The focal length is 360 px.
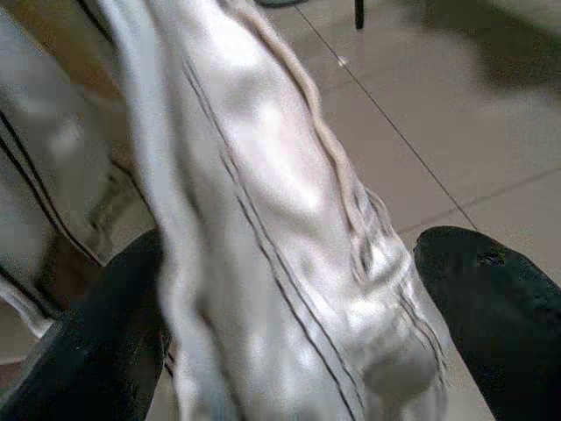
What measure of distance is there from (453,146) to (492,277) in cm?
87.8

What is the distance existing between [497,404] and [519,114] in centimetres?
99.6

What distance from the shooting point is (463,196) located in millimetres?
794

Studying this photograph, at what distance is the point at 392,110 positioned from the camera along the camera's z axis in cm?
92.1

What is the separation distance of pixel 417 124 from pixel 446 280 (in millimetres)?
889

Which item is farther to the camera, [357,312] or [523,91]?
[523,91]

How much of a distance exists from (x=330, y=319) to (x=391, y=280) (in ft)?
0.09

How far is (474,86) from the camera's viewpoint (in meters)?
0.91

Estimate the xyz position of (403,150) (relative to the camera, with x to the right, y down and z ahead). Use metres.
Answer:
(0.302, -0.135, 0.866)

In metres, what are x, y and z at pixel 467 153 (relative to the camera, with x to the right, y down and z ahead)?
(0.445, -0.123, 0.838)

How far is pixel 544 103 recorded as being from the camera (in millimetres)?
864

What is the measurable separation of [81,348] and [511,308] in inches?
3.10

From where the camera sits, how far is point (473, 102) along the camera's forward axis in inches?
35.13

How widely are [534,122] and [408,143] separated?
301mm

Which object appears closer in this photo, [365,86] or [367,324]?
[367,324]

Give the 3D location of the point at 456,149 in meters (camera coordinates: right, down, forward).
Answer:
(0.422, -0.135, 0.847)

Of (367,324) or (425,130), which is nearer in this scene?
(367,324)

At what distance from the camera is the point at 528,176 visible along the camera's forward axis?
798 millimetres

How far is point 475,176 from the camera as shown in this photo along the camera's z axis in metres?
0.81

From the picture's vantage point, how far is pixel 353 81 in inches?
39.10

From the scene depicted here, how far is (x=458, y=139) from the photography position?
2.809ft
